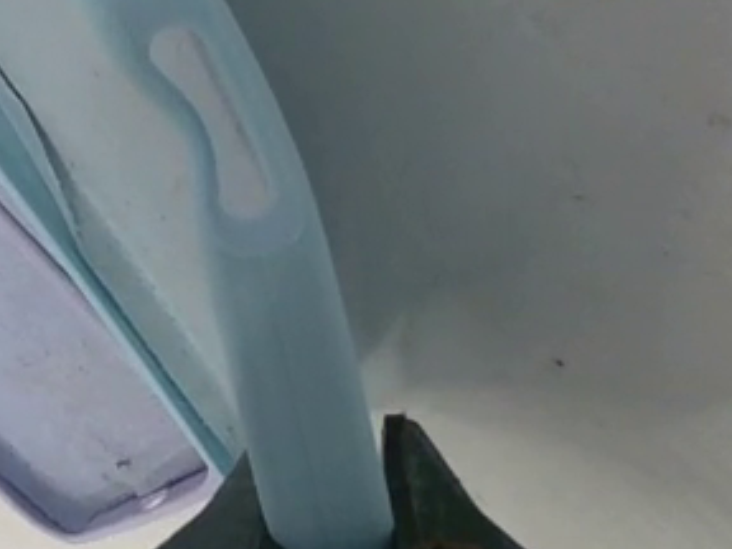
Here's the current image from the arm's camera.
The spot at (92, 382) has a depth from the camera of 7.7 inches.
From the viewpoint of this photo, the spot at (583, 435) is 5.9 inches away.
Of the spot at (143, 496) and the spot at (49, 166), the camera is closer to the spot at (49, 166).
